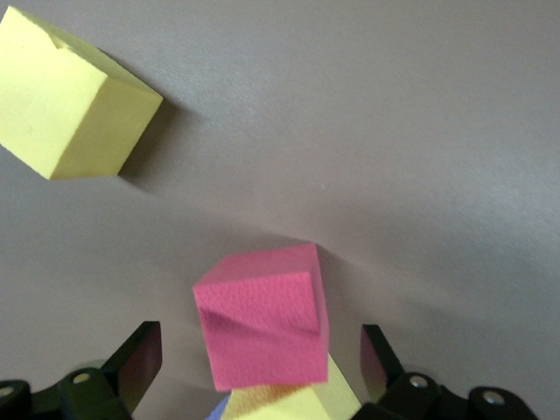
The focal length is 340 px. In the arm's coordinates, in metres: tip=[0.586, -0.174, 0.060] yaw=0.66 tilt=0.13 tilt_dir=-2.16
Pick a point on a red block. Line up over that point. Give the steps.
Red block: pixel (261, 328)
Going straight down, the gripper lands at: (263, 336)
Offset right in the image ≈ -0.001 m
Offset up in the image ≈ 0.003 m
Image right, in the arm's axes = (cos(yaw), sin(yaw)) = (cos(0.66), sin(0.66)) = (0.790, 0.613)
Image up, in the arm's axes = (-sin(yaw), cos(yaw)) = (-0.613, 0.790)
Move = offset right × image right + offset up × image up = -0.001 × (0.790, 0.613) + 0.003 × (-0.613, 0.790) = (-0.003, 0.002) m
Target = tip + move = (0.586, -0.174) + (-0.003, 0.002) = (0.583, -0.172) m
Length of the move = √((-0.003)² + 0.002²) = 0.004 m
Lined up before moving (within 0.02 m)? 0.004 < 0.02, so yes
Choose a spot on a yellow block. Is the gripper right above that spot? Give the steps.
Yellow block: pixel (293, 404)
Going straight down, the gripper lands at: (263, 336)
Offset right in the image ≈ 0.014 m
Offset up in the image ≈ -0.040 m
Image right, in the arm's axes = (cos(yaw), sin(yaw)) = (cos(0.66), sin(0.66)) = (0.790, 0.613)
Image up, in the arm's axes = (-sin(yaw), cos(yaw)) = (-0.613, 0.790)
Move = offset right × image right + offset up × image up = 0.014 × (0.790, 0.613) + (-0.040) × (-0.613, 0.790) = (0.036, -0.023) m
Target = tip + move = (0.586, -0.174) + (0.036, -0.023) = (0.622, -0.197) m
Length of the move = √(0.036² + (-0.023)²) = 0.043 m
Lined up (within 0.02 m)? 0.043 ≥ 0.02, so no
